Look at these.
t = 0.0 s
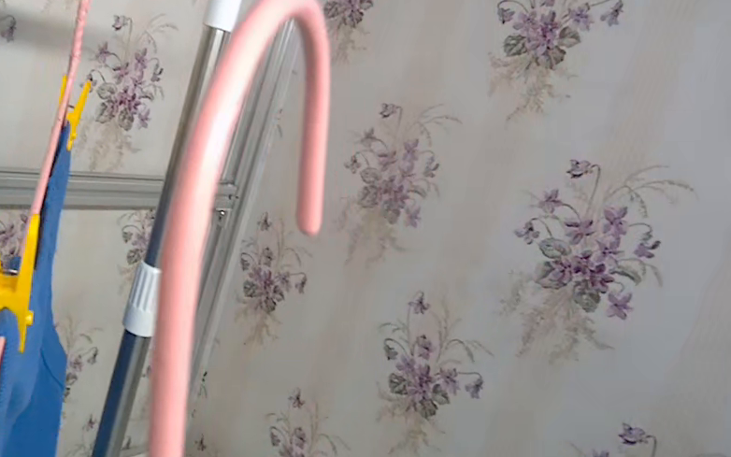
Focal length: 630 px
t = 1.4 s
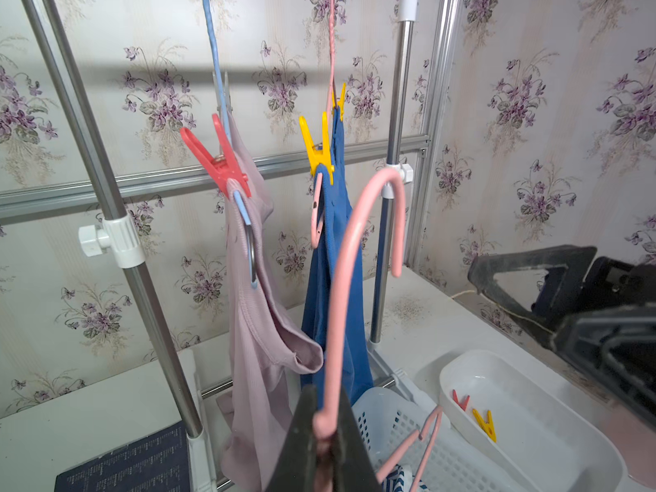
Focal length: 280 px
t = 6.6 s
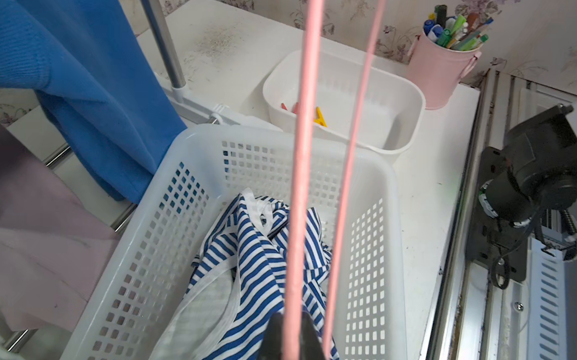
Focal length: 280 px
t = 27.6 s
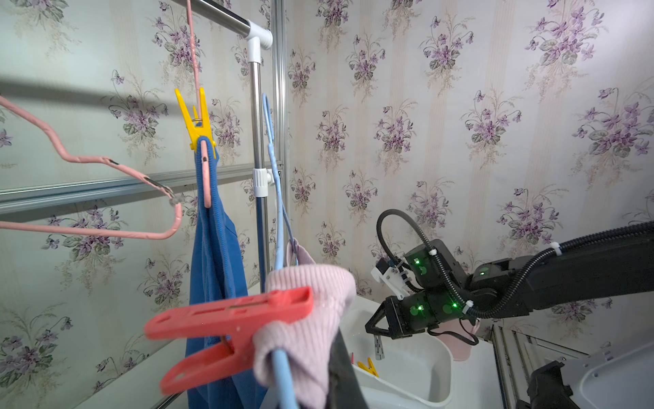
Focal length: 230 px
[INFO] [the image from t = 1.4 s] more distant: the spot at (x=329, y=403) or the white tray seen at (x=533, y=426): the white tray seen at (x=533, y=426)
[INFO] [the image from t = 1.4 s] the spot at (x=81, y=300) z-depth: 540 mm
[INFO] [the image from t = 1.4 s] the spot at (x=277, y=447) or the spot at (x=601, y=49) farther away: the spot at (x=601, y=49)
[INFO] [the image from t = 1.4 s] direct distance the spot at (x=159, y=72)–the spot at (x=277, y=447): 573 mm
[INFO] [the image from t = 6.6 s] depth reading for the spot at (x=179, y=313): 261 mm
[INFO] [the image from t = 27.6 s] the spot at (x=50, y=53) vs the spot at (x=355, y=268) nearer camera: the spot at (x=50, y=53)
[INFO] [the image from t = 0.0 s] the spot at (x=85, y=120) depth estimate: 689 mm
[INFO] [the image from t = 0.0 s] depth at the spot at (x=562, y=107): 736 mm
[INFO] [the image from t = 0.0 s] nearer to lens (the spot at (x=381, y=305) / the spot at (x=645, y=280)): the spot at (x=645, y=280)
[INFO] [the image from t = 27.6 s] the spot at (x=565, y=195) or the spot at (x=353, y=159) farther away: the spot at (x=353, y=159)
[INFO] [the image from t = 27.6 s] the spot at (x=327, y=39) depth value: 743 mm
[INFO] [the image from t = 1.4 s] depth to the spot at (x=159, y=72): 474 mm
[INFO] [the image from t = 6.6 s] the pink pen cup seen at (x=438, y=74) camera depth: 460 mm
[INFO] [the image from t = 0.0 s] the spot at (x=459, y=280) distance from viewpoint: 787 mm
